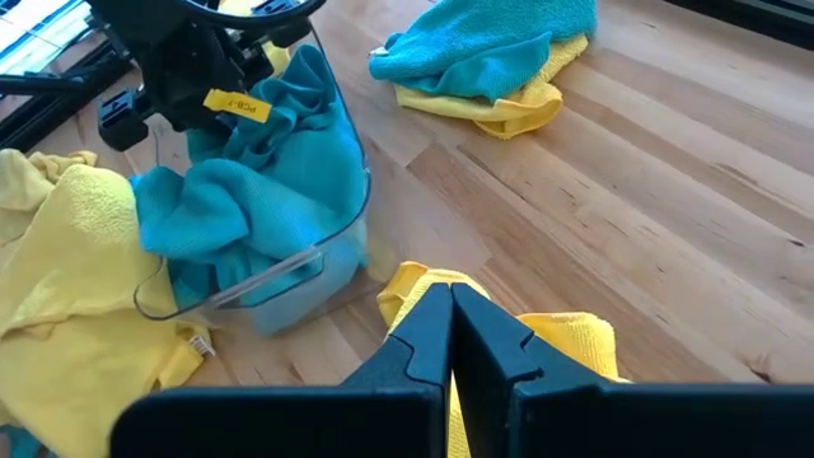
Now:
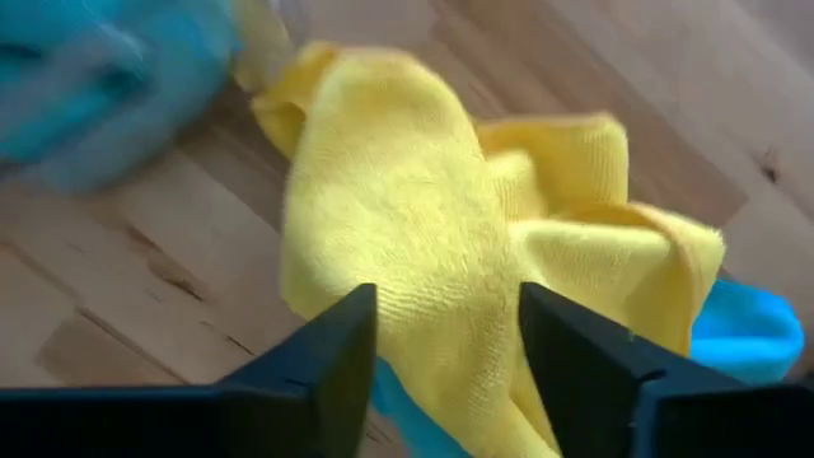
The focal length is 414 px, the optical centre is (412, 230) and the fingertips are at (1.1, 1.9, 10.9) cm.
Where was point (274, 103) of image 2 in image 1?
[386, 294]
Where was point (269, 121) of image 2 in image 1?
[380, 303]
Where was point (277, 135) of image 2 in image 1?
[384, 312]
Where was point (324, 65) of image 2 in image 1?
[414, 274]
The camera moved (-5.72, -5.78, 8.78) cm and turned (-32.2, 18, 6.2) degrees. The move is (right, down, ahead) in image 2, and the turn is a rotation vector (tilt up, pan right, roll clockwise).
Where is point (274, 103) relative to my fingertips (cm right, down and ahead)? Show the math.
In image 1: (386, 294)
Lens distortion: small
With the camera's turn undone = (386, 294) rotated by (32.2, -18, -6.2) degrees = (231, 56)
Parallax in y = 56 - 103 = -47 px
Pixels from centre = 56 - 230 = -174 px
Depth = (focal length * move down - pixels from centre * move ahead) / parallax = (414 * (-5.78) - (-174) * 8.78) / (-47) = (-2392.92 - (-1527.72)) / (-47) = -865.2 / (-47) = 18.4 cm
Right of the camera = (x - centre x) * depth / focal length = (274 - 412) * 18.4 / 414 = -6.1 cm
Down from the camera = (y - centre y) * depth / focal length = (103 - 230) * 18.4 / 414 = -5.6 cm
From the fingertips = (right, down, depth) - fingertips = (-6.1, -5.6, 18.4) - (1.1, 1.9, 10.9) = (-7.2, -7.5, 7.5) cm
Between the fingers? no
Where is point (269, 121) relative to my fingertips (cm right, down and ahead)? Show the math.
In image 1: (380, 303)
Lens distortion: small
With the camera's turn undone = (380, 303) rotated by (32.2, -18, -6.2) degrees = (226, 67)
Parallax in y = 67 - 121 = -54 px
Pixels from centre = 67 - 230 = -163 px
Depth = (focal length * move down - pixels from centre * move ahead) / parallax = (414 * (-5.78) - (-163) * 8.78) / (-54) = (-2392.92 - (-1431.14)) / (-54) = -961.78 / (-54) = 17.8 cm
Right of the camera = (x - centre x) * depth / focal length = (269 - 412) * 17.8 / 414 = -6.1 cm
Down from the camera = (y - centre y) * depth / focal length = (121 - 230) * 17.8 / 414 = -4.7 cm
From the fingertips = (right, down, depth) - fingertips = (-6.1, -4.7, 17.8) - (1.1, 1.9, 10.9) = (-7.2, -6.6, 6.9) cm
Between the fingers? no
